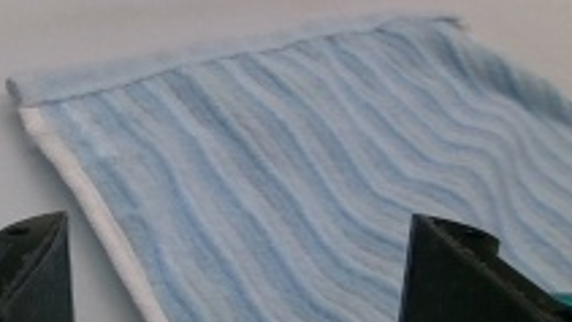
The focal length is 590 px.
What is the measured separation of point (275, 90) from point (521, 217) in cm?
11.2

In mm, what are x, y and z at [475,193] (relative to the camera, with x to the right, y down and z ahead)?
(75, 14, 255)

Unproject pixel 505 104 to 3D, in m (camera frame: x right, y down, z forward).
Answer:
(0.106, -0.027, 0.319)

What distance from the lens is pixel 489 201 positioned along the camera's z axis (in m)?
0.254

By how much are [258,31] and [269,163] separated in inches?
3.58

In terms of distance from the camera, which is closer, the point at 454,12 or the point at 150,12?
the point at 150,12

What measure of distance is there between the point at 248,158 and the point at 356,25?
0.133 metres

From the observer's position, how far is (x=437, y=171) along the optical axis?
25.7 cm

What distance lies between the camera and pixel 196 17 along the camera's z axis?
0.910ft

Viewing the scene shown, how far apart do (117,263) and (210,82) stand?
0.102 m

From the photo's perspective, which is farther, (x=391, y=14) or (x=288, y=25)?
(x=391, y=14)

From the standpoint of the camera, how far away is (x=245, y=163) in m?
0.217

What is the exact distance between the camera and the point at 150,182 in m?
0.193

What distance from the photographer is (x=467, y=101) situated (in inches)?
12.10

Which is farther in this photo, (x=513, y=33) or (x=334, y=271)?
(x=513, y=33)

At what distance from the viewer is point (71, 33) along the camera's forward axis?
23.6 cm

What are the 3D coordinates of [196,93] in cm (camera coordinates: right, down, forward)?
(-3.6, -2.7, 23.7)

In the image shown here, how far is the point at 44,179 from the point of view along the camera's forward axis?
0.584 feet

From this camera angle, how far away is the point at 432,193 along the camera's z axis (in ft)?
0.802

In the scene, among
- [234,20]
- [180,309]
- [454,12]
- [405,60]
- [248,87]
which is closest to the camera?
[180,309]

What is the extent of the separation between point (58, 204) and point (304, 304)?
8.2 centimetres

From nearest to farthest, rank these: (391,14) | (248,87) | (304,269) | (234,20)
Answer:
1. (304,269)
2. (248,87)
3. (234,20)
4. (391,14)

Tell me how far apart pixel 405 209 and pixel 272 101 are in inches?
2.72
